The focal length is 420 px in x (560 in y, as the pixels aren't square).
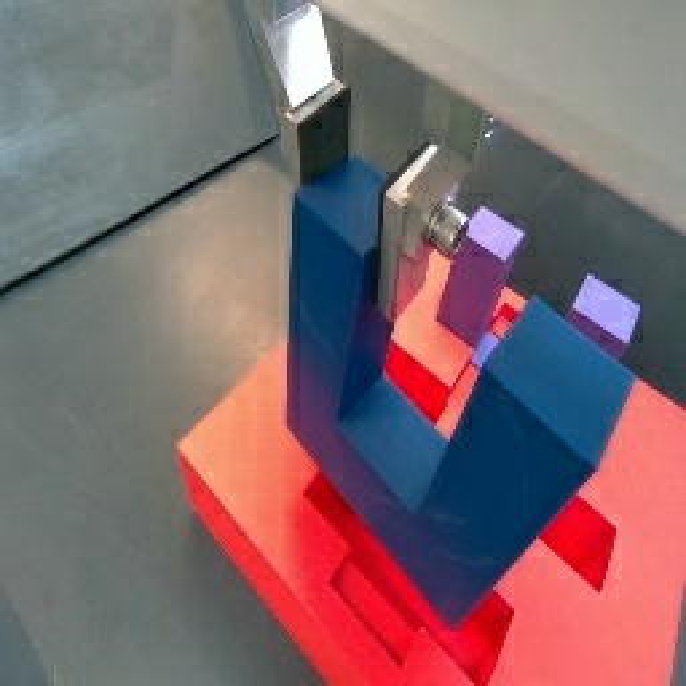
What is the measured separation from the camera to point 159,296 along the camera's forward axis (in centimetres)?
34.9

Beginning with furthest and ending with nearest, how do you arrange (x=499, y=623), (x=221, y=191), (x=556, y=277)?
(x=221, y=191) > (x=556, y=277) > (x=499, y=623)

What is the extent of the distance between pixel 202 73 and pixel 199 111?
0.110 feet

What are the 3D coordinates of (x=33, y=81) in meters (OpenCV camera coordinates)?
(-0.258, -0.167, 0.354)

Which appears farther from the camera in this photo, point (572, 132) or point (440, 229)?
point (440, 229)

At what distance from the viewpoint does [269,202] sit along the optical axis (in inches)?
17.08

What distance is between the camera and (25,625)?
21.6 cm

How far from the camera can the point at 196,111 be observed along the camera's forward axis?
0.44 meters

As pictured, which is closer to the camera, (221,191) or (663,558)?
(663,558)

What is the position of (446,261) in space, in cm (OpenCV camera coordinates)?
(8.6, -4.7, 32.5)

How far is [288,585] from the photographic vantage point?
18.9cm

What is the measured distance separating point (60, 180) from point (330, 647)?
0.36m

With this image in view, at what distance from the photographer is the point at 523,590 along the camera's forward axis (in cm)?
19.8

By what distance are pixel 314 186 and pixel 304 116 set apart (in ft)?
0.06

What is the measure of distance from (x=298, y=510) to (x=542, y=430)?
13.6 centimetres

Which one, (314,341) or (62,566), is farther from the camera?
(62,566)

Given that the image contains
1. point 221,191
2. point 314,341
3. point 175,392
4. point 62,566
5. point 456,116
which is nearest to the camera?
point 456,116

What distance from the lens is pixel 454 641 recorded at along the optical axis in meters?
0.21

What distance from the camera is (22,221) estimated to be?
340 millimetres

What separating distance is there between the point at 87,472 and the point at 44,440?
0.04 m

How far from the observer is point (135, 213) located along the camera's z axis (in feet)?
1.29

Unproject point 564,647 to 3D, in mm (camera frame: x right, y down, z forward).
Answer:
(103, 103, 186)

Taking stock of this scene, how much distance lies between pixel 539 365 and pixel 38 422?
12.05 inches
